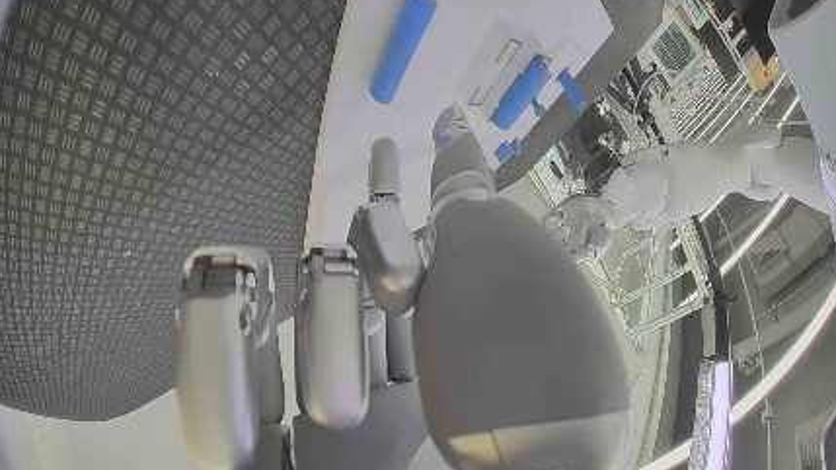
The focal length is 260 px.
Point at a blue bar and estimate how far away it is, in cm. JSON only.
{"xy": [404, 41], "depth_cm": 11.0}
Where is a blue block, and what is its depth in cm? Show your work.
Position in the image: (521, 88)
Edge pixels: (495, 125), (546, 61)
Span in pixels = sqrt((546 - 495)**2 + (125 - 61)**2) = 82 px
True span ~ 6.6 cm
Distance = focal length * true span / span in pixels = 260 * 6.6 / 82 = 20.9 cm
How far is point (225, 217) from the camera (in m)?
0.143
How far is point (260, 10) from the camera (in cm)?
7.5
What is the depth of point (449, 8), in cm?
12.6
